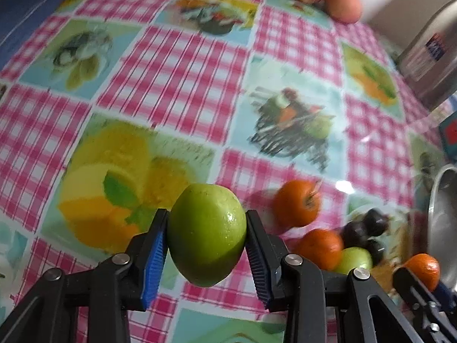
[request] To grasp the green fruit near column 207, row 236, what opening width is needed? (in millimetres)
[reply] 34mm
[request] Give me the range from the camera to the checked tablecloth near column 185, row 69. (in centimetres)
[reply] 21.5cm
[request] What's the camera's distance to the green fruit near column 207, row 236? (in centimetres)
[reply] 8.8cm
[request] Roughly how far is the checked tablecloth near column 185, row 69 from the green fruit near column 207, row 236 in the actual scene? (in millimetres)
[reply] 171mm
